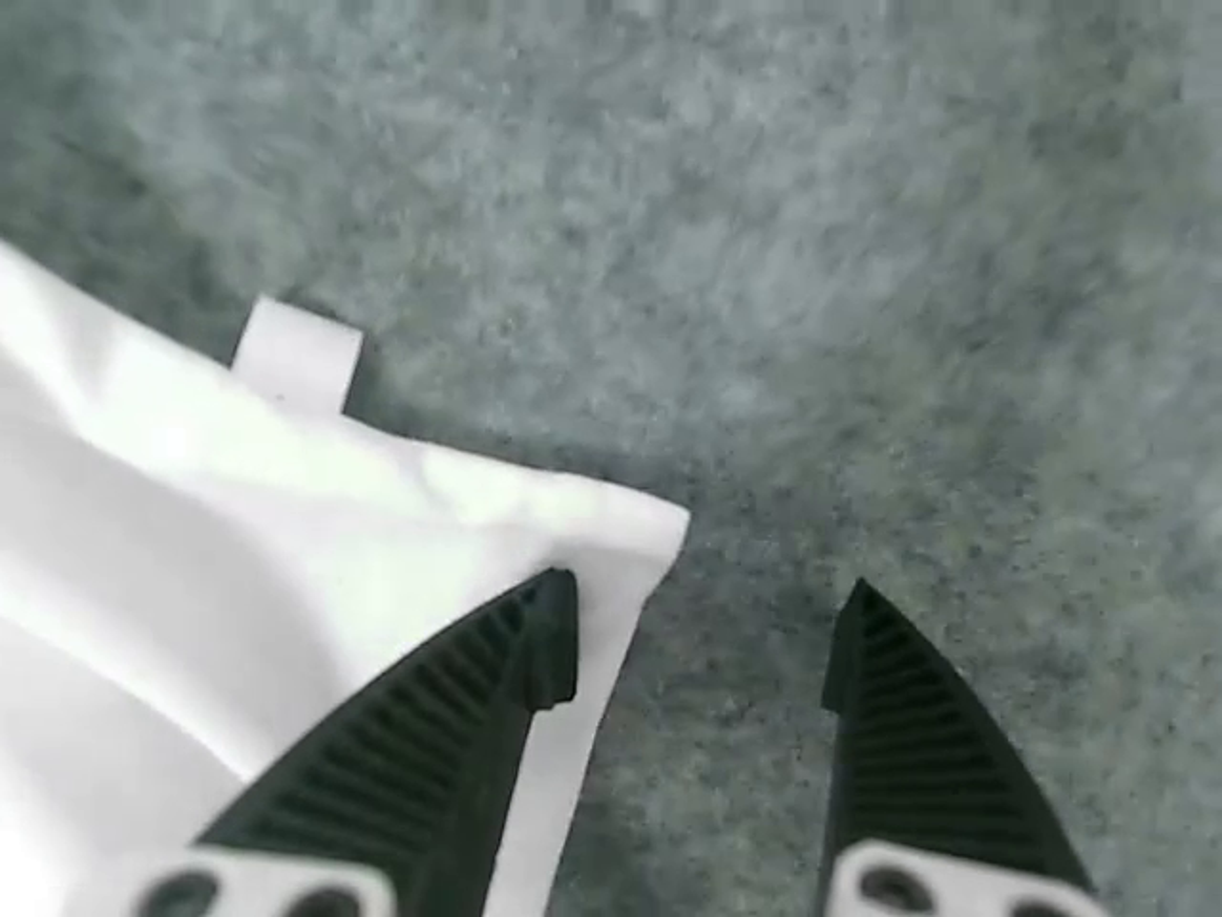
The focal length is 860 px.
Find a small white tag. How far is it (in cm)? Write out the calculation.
Position in the image: (298, 358)
Edges: (239, 340), (350, 380)
Span in pixels = √((350 − 239)² + (380 − 340)²) = 118 px
Actual span ≈ 1.5 cm
Depth = focal length × actual span ÷ span in pixels = 860 × 1.5 ÷ 118 = 10.9 cm
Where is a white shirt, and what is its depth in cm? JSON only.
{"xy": [287, 516], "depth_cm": 11.3}
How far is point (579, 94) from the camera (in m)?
0.11
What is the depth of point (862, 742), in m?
0.09
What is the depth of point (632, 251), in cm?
11.7
